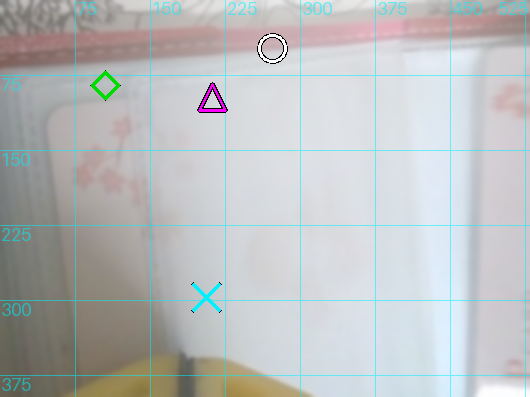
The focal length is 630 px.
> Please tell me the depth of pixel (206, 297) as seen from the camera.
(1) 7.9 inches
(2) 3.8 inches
2
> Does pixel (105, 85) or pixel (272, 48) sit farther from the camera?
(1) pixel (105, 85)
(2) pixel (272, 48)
2
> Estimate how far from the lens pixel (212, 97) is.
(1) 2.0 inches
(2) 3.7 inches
2
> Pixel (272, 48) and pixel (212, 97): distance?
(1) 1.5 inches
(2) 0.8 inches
2
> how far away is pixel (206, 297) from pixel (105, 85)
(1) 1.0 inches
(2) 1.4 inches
2
